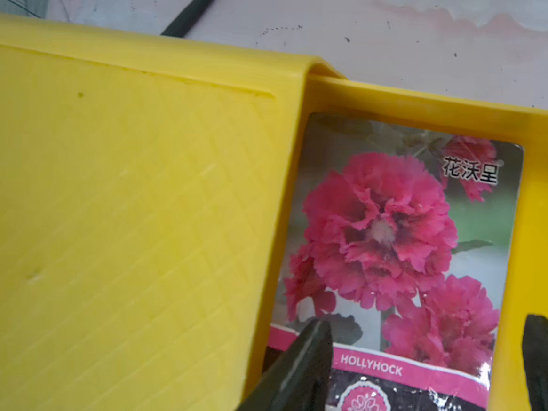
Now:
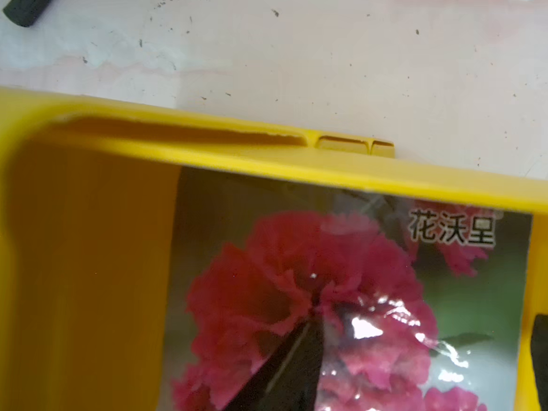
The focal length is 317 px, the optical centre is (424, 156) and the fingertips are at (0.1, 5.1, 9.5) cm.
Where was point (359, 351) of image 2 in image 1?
[406, 245]
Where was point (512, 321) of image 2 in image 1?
[506, 234]
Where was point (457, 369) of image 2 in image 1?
[468, 263]
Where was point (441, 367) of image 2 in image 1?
[458, 260]
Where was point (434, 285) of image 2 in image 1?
[453, 204]
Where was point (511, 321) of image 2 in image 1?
[505, 233]
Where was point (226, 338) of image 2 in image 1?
[326, 228]
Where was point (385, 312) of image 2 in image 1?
[424, 221]
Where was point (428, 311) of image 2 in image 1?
[452, 223]
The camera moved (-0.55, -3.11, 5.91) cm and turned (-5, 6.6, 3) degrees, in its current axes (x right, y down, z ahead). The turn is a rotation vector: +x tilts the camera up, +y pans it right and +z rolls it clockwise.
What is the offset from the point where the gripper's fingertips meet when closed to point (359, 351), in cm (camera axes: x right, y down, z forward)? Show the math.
In image 1: (406, 245)
Lens distortion: small
Without the rotation = (406, 245) rotated by (5, -6.6, -3) degrees = (374, 218)
Parallax in y = 218 - 351 = -133 px
Pixels from centre = 218 - 156 = 62 px
Depth = (focal length · move down - pixels from centre · move ahead) / parallax = (317 · (-3.11) - 62 · 5.91) / (-133) = (-985.87 - 366.42) / (-133) = -1352.29 / (-133) = 10.2 cm
Right of the camera ≈ -2.1 cm
Down from the camera ≈ 5.9 cm
From the fingertips = (right, down, depth) - fingertips = (-2.1, 5.9, 10.2) - (0.1, 5.1, 9.5) = (-2.2, 0.8, 0.7) cm
Between the fingers? maybe
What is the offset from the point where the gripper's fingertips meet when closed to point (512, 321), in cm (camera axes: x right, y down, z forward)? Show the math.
In image 1: (506, 234)
Lens distortion: small
Without the rotation = (506, 234) rotated by (5, -6.6, -3) degrees = (470, 200)
Parallax in y = 200 - 321 = -121 px
Pixels from centre = 200 - 156 = 44 px
Depth = (focal length · move down - pixels from centre · move ahead) / parallax = (317 · (-3.11) - 44 · 5.91) / (-121) = (-985.87 - 260.04) / (-121) = -1245.91 / (-121) = 10.3 cm
Right of the camera ≈ 2.9 cm
Down from the camera ≈ 5.0 cm
From the fingertips = (right, down, depth) - fingertips = (2.9, 5.0, 10.3) - (0.1, 5.1, 9.5) = (2.8, -0.1, 0.8) cm
Between the fingers? maybe
